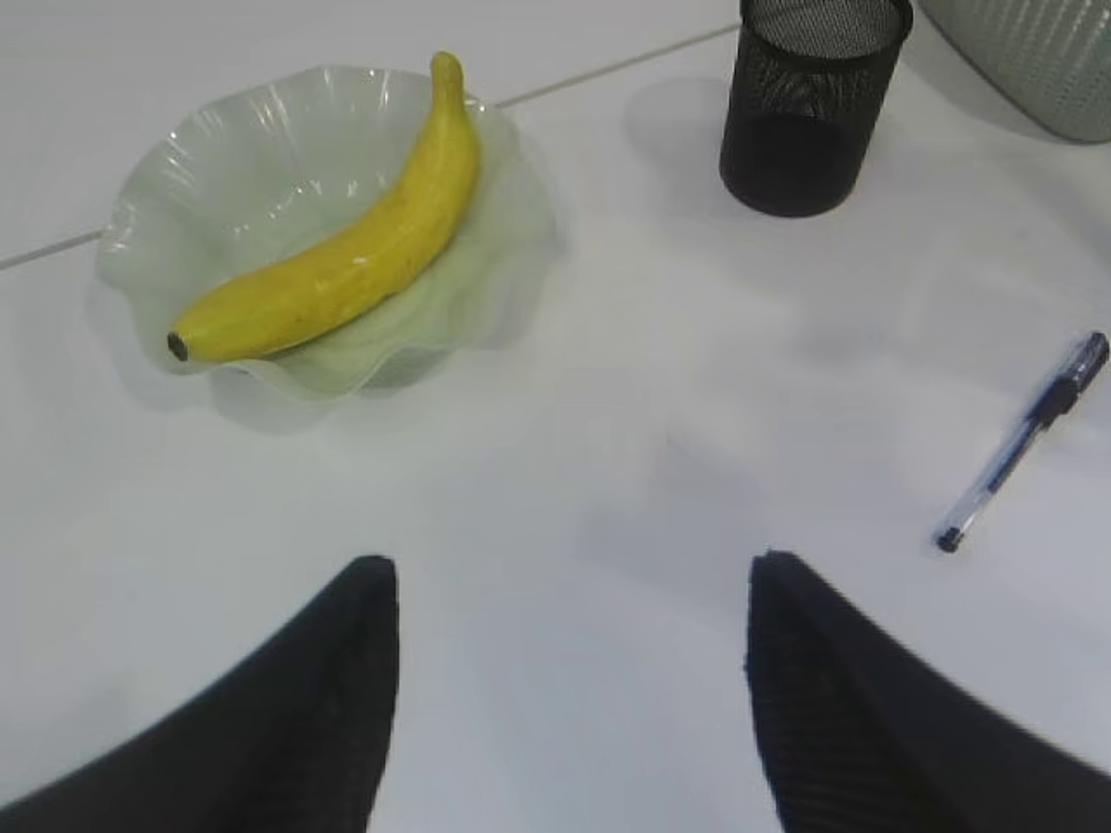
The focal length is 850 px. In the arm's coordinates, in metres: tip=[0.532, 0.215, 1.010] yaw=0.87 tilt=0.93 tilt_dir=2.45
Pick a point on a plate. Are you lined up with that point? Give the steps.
Plate: pixel (283, 160)
Going straight down, the gripper lands at: (568, 811)
Offset right in the picture ≈ -0.160 m
Offset up in the picture ≈ 0.329 m
Picture right, in the arm's axes = (cos(yaw), sin(yaw)) = (cos(0.87), sin(0.87)) = (0.645, 0.764)
Picture up, in the arm's axes = (-sin(yaw), cos(yaw)) = (-0.764, 0.645)
Move = offset right × picture right + offset up × picture up = -0.160 × (0.645, 0.764) + 0.329 × (-0.764, 0.645) = (-0.355, 0.090) m
New position = tip + move = (0.532, 0.215) + (-0.355, 0.090) = (0.177, 0.305) m
Length of the move = √((-0.355)² + 0.090²) = 0.366 m
Lined up (within 0.02 m)? 0.366 ≥ 0.02, so no
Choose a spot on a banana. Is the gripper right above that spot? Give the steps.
Banana: pixel (283, 304)
Going straight down, the gripper lands at: (568, 811)
Offset right in the picture ≈ -0.135 m
Offset up in the picture ≈ 0.211 m
Picture right, in the arm's axes = (cos(yaw), sin(yaw)) = (cos(0.87), sin(0.87)) = (0.645, 0.764)
Picture up, in the arm's axes = (-sin(yaw), cos(yaw)) = (-0.764, 0.645)
Move = offset right × picture right + offset up × picture up = -0.135 × (0.645, 0.764) + 0.211 × (-0.764, 0.645) = (-0.248, 0.033) m
New position = tip + move = (0.532, 0.215) + (-0.248, 0.033) = (0.284, 0.248) m
Length of the move = √((-0.248)² + 0.033²) = 0.250 m
Lined up (within 0.02 m)? 0.250 ≥ 0.02, so no
